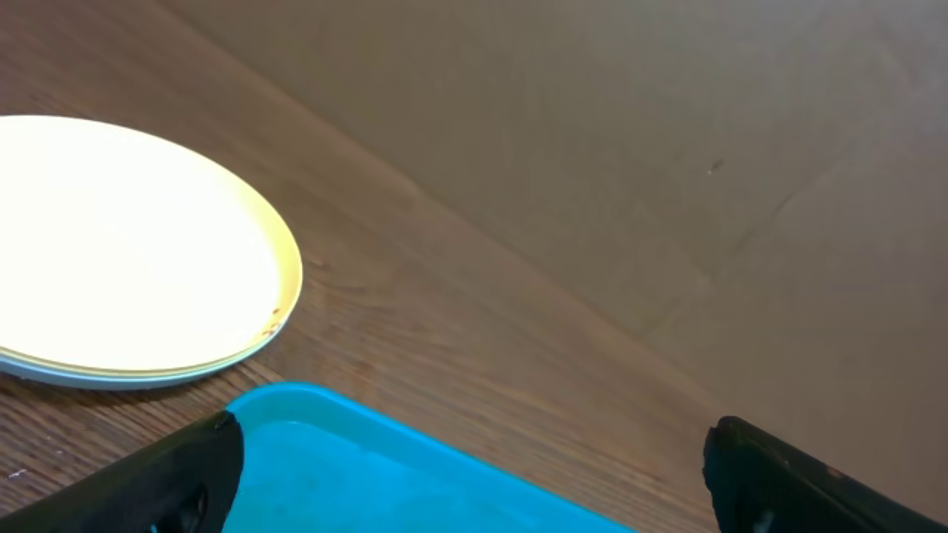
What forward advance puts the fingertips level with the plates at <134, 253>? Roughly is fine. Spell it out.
Eighteen centimetres

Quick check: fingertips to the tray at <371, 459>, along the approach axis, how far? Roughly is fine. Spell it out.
Thirteen centimetres

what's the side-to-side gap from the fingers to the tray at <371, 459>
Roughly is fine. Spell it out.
Six centimetres to the left

